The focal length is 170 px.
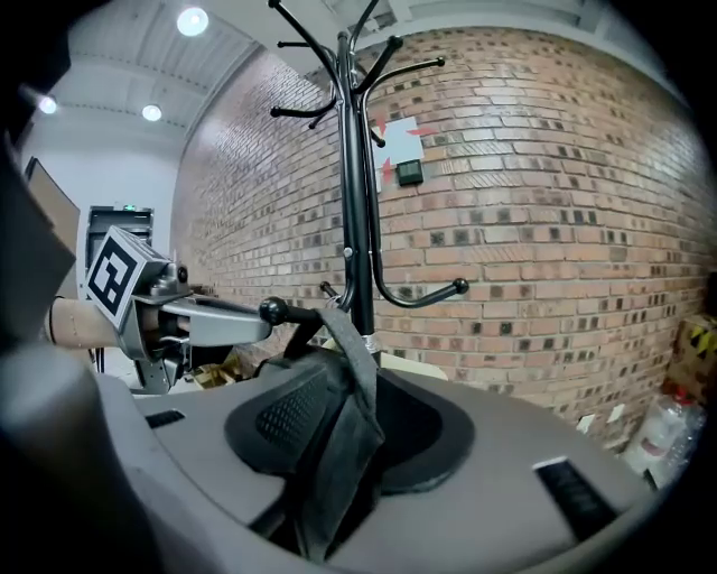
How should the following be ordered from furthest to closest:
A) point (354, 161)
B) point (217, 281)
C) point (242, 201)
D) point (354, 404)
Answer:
point (217, 281) > point (242, 201) > point (354, 161) > point (354, 404)

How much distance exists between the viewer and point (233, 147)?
1.07 m

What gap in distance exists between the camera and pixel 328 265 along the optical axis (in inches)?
28.11

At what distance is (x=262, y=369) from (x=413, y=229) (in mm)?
566

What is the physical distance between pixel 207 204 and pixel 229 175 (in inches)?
21.84

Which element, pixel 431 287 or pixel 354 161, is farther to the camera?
pixel 431 287

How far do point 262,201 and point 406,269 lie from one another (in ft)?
3.06

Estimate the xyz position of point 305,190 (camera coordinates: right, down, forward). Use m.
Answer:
(-0.254, -0.466, 0.732)

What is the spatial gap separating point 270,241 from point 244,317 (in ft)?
2.90

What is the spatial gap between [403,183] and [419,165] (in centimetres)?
8.7

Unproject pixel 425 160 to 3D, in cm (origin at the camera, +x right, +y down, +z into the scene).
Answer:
(23.8, -44.6, 49.6)

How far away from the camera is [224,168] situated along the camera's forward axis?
1.15 m

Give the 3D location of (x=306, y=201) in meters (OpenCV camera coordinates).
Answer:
(-0.245, -0.406, 0.735)

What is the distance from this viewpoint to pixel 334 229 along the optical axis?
68.3 cm

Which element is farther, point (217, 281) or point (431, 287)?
point (217, 281)

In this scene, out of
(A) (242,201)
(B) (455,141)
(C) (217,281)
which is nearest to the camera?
(B) (455,141)

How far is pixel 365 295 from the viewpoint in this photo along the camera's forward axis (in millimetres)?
218

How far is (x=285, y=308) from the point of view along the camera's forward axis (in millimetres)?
123

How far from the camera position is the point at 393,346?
24.56 inches

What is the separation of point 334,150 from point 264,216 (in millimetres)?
545

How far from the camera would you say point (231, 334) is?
0.415 feet

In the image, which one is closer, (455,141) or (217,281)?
(455,141)

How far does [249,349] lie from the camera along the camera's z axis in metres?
1.12
